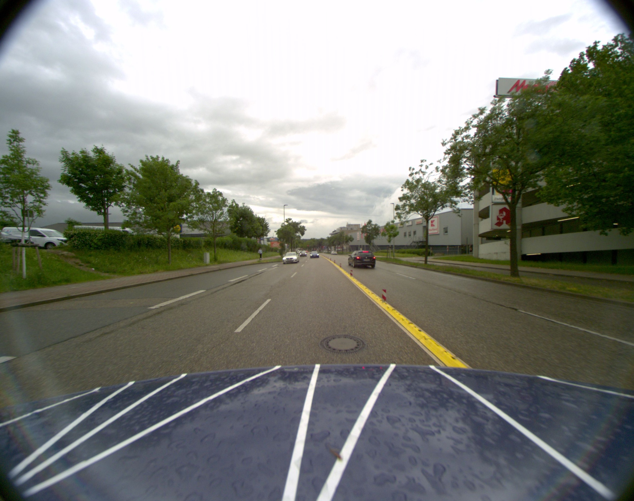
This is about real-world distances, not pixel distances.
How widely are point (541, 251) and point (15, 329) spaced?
1199 inches

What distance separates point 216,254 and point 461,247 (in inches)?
1708

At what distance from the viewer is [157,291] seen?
975 cm

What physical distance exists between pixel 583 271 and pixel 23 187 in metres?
29.5

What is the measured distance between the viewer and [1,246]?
36.7ft

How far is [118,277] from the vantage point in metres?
13.3

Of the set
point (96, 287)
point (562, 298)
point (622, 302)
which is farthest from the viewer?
point (96, 287)

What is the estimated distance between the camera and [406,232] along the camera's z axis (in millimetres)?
65103

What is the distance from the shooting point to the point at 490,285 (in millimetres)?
10496

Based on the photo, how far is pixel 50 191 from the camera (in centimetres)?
1033

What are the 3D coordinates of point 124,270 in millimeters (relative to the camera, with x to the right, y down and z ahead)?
(-12899, 1143, 14854)

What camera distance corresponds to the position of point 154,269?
1636 cm

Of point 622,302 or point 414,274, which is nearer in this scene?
point 622,302

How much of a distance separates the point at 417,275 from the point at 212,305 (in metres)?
11.6

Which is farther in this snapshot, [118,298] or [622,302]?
[118,298]

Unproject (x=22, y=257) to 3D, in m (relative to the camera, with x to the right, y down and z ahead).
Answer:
(-15.49, 0.26, 11.65)

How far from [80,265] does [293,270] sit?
13.6 metres

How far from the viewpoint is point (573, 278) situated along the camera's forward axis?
40.7 feet

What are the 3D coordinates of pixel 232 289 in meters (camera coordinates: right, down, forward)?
(-4.06, 1.73, 10.49)

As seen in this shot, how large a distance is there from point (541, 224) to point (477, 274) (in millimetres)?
16691

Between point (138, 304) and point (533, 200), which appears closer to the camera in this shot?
point (138, 304)

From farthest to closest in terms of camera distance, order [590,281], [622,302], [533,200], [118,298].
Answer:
[533,200], [590,281], [118,298], [622,302]

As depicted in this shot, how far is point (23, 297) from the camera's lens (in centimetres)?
801
